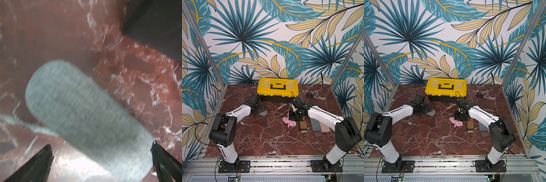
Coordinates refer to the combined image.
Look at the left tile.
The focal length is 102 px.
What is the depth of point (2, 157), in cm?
11.1
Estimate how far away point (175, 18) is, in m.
0.091
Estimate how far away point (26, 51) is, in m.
0.115
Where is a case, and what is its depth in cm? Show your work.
Pixel: (86, 116)
Edge pixels: (33, 75), (152, 166)
Size in the image = √((152 - 33)² + (166 - 75)²) = 150 px
Real size ≈ 20.4 cm
Distance from the camera = focal length · real size / size in the image = 102 · 20.4 / 150 = 13.9 cm
